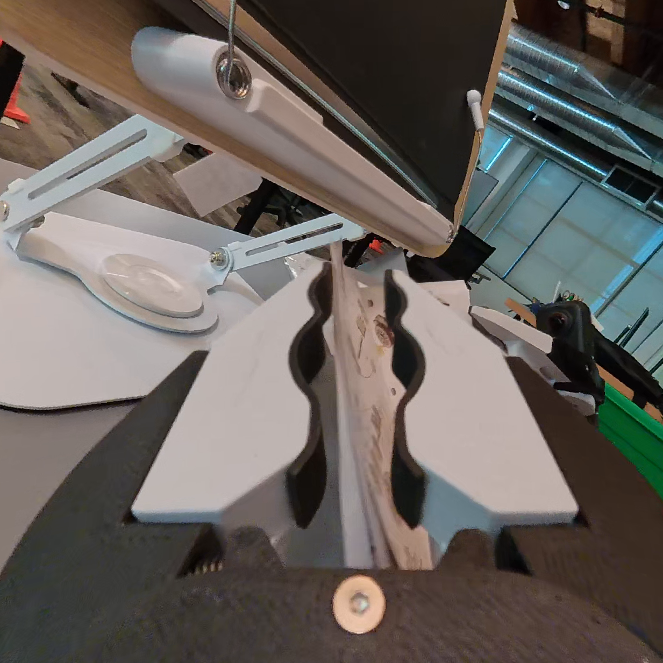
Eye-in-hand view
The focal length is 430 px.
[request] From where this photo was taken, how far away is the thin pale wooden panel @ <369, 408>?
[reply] Approx. 15.3 cm
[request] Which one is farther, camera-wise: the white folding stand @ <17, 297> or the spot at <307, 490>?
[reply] The white folding stand @ <17, 297>
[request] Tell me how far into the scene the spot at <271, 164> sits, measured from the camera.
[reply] Approx. 16.4 cm
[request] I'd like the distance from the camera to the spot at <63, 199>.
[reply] Approx. 20.1 cm
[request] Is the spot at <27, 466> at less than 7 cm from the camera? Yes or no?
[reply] No
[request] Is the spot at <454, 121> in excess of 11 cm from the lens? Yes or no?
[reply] Yes
